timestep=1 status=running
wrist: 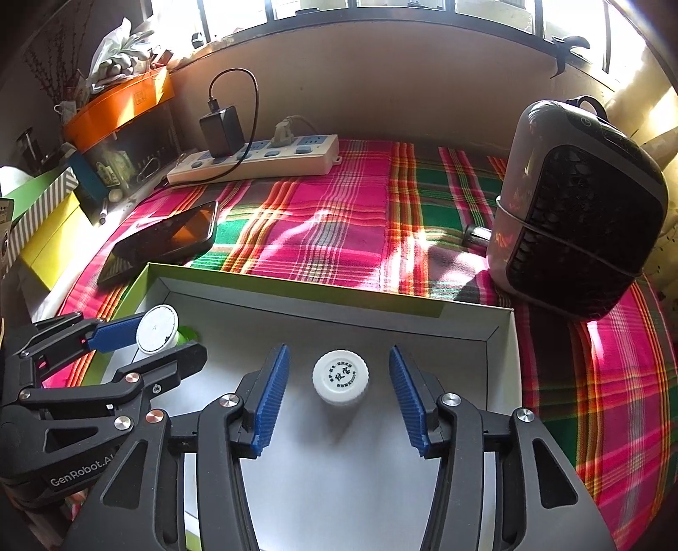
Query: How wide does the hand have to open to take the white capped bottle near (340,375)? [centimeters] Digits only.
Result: 2.6
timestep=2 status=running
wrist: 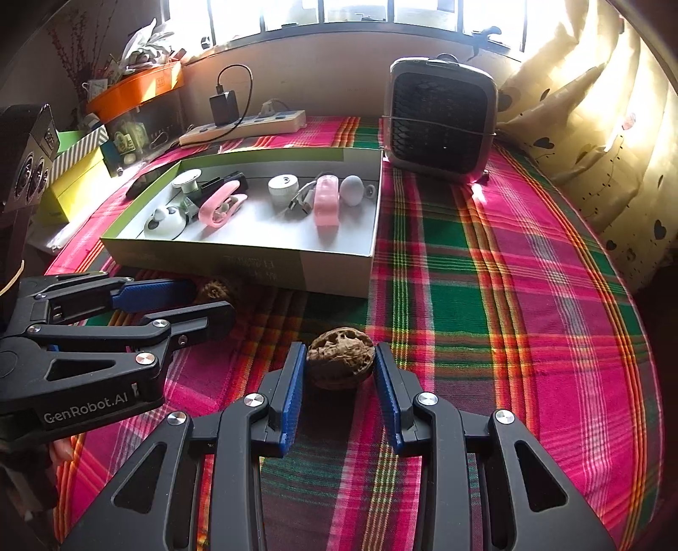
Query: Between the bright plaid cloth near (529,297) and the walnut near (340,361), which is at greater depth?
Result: bright plaid cloth
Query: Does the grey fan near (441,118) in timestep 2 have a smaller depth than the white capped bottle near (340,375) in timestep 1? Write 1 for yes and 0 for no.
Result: 0
